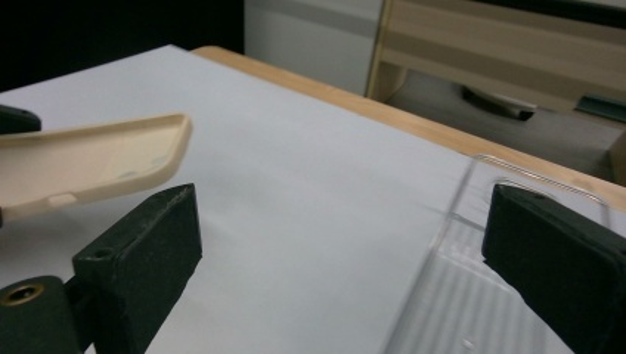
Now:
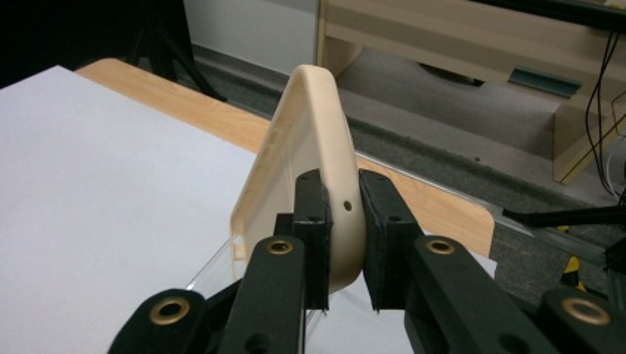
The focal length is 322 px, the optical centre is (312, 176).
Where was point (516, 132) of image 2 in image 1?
[570, 165]
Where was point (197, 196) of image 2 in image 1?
[352, 160]
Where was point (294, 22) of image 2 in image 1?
[351, 47]
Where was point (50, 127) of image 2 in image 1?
[179, 92]
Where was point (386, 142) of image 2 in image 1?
hidden
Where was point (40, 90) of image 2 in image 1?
[160, 63]
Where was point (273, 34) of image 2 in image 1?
[328, 58]
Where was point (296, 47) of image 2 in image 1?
[347, 71]
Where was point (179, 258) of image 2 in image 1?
[357, 216]
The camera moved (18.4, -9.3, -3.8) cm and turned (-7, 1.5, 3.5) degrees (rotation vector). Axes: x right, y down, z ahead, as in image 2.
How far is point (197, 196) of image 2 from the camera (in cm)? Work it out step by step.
In image 1: (352, 160)
Lens distortion: small
Corrected for the turn = (352, 160) rotated by (7, -1.5, -3.5) degrees = (342, 118)
Disparity in x = 342 - 197 = 145 px
Pixels from centre = 342 - 312 = 30 px
Depth = (focal length · move right - pixels from centre · move ahead) / disparity = (322 · 18.4 - 30 · (-3.8)) / 145 = (5924.8 - (-114)) / 145 = 6038.8 / 145 = 41.6 cm
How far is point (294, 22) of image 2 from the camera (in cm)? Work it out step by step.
In image 1: (351, 47)
Lens distortion: small
Corrected for the turn = (351, 47) rotated by (7, -1.5, -3.5) degrees = (335, -3)
Disparity in x = 335 - 294 = 41 px
Pixels from centre = 335 - 312 = 23 px
Depth = (focal length · move right - pixels from centre · move ahead) / disparity = (322 · 18.4 - 23 · (-3.8)) / 41 = (5924.8 - (-87.4)) / 41 = 6012.2 / 41 = 146.6 cm
